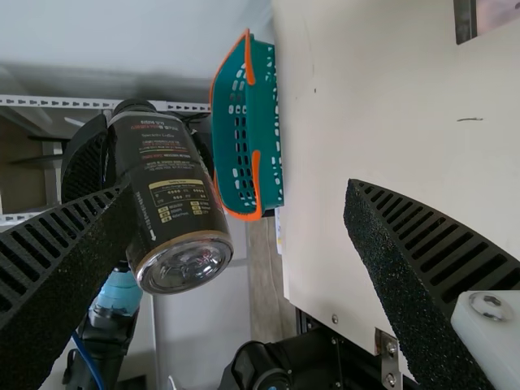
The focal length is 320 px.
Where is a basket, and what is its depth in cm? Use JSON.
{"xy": [266, 133], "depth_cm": 60.0}
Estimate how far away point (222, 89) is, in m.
0.821
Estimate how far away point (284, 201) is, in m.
0.625
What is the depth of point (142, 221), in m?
0.179
